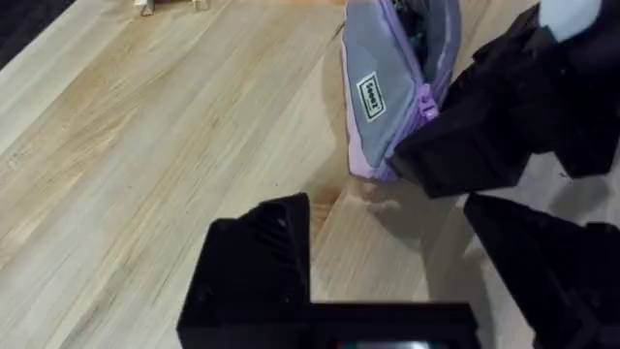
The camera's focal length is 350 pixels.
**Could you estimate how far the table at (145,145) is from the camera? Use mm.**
351

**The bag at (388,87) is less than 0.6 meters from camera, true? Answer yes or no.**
yes

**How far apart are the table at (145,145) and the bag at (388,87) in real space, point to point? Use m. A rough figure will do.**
0.24

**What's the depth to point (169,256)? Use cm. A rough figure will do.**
31

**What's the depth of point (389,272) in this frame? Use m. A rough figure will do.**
0.29

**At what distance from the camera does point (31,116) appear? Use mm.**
372

